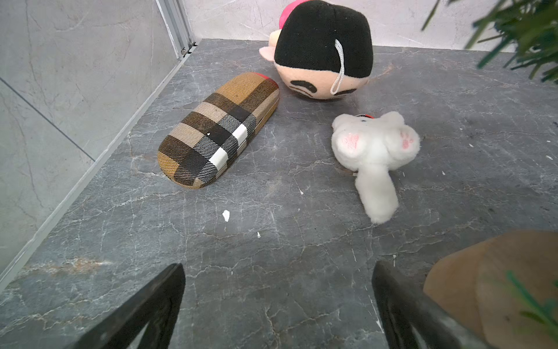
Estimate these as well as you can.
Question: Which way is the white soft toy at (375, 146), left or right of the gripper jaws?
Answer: Right

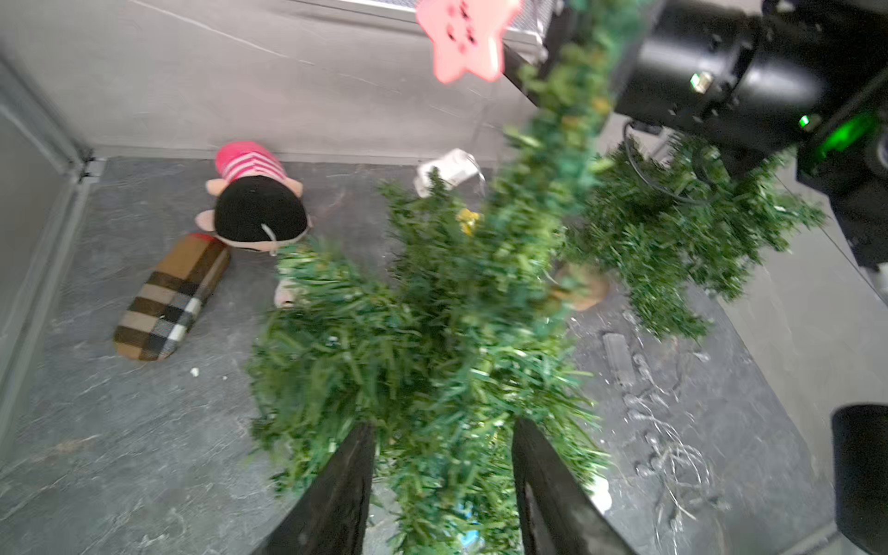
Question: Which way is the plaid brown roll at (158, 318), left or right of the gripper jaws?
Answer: Left

